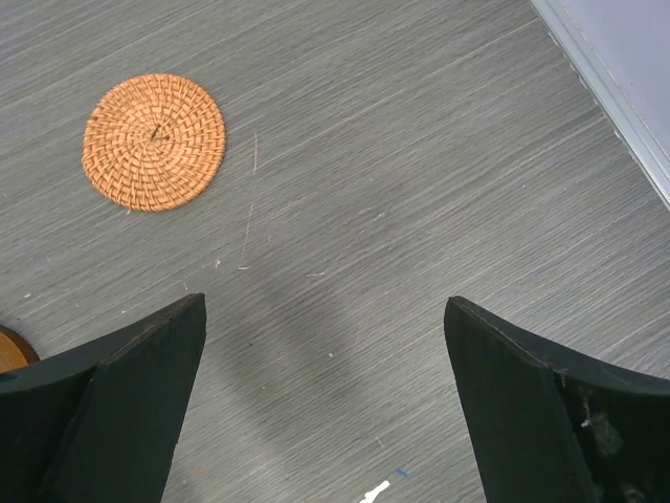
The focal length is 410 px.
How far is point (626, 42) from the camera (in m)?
0.297
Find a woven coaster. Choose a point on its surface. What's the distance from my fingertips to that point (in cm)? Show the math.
Where the fingertips would meet: pixel (323, 305), depth: about 14.9 cm
Woven coaster: pixel (154, 136), depth: about 27.8 cm
Forward = object depth - fingertip depth = 27.8 - 14.9 = 12.9 cm
Right of the fingertips: about -11.7 cm
Down from the fingertips: about -9.9 cm
Total distance = sqrt(forward^2 + right^2 + down^2) = sqrt(12.9^2 + (-11.7)^2 + (-9.9)^2) = 20.0 cm
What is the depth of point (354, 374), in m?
0.266
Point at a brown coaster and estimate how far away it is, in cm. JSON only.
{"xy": [17, 353], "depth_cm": 25.2}
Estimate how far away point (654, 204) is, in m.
0.288
